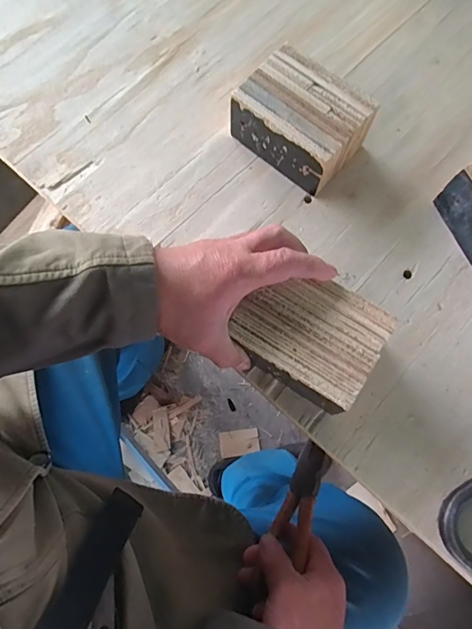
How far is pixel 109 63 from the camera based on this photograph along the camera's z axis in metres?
0.509

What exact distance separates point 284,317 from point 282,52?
28.6 centimetres

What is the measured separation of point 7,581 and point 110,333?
0.168 m

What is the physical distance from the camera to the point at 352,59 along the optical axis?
20.47 inches

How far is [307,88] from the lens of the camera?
0.423m

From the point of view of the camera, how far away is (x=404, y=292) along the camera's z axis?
16.65 inches

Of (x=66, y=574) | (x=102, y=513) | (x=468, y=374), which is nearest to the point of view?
(x=66, y=574)

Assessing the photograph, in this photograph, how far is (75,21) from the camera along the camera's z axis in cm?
53.4

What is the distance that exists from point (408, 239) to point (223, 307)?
0.232m

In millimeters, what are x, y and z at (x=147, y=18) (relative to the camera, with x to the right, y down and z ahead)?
(-113, -381, 538)

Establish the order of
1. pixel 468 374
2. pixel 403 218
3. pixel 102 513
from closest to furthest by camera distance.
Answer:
1. pixel 102 513
2. pixel 468 374
3. pixel 403 218

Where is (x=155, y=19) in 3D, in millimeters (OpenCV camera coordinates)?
(-103, -378, 537)

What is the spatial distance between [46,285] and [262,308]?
16.6 cm

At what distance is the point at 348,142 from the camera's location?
41.0 centimetres

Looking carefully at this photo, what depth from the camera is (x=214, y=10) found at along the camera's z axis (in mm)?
539

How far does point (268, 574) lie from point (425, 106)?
21.06 inches

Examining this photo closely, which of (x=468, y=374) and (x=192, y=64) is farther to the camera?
(x=192, y=64)

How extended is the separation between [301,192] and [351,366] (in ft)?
0.694

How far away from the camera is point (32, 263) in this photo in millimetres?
296

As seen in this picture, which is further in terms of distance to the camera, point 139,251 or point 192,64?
point 192,64

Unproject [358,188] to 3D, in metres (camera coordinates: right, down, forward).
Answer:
(0.133, -0.137, 0.455)

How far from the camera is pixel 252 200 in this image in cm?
44.8

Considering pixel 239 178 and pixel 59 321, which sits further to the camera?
pixel 239 178
